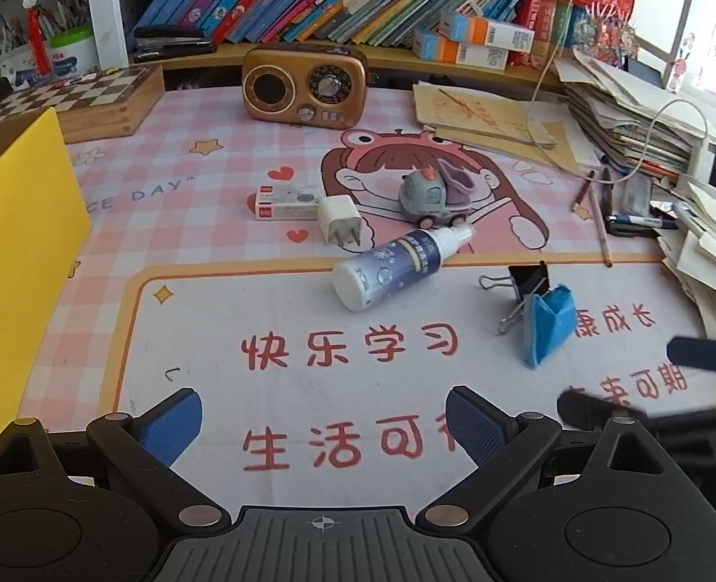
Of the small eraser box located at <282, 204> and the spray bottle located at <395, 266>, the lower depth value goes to the spray bottle.
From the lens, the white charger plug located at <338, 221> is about 30.2 centimetres away.
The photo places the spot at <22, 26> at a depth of 49.3 centimetres.
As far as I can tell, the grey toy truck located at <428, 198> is 32.4 centimetres from the camera.
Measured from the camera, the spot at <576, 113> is 55.6 centimetres away.
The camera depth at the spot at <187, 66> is 50.8 centimetres.
